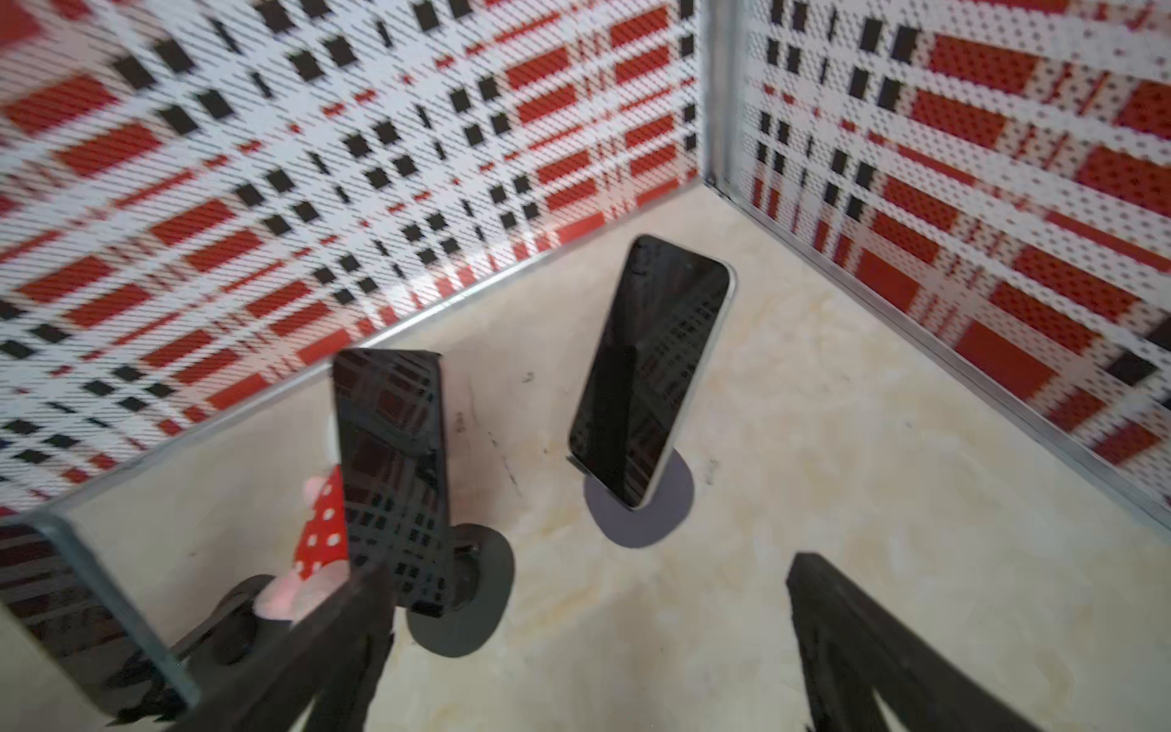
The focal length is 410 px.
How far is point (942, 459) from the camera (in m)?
0.287
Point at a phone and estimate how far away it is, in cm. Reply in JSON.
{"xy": [668, 308], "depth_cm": 22.6}
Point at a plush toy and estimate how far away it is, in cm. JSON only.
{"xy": [294, 596], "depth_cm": 25.4}
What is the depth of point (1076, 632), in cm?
22.4
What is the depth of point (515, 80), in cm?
41.9
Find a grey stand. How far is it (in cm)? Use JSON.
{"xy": [453, 634], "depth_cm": 29.0}
